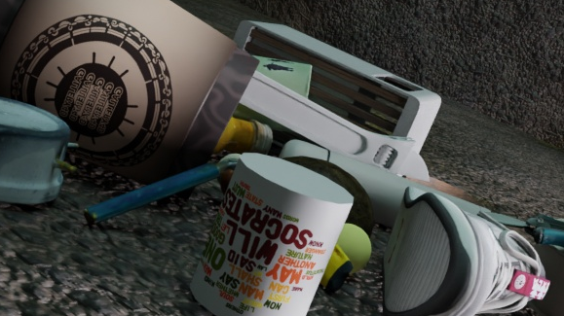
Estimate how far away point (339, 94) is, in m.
0.992
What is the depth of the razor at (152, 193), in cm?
62.6
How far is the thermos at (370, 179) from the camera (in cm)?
90.8
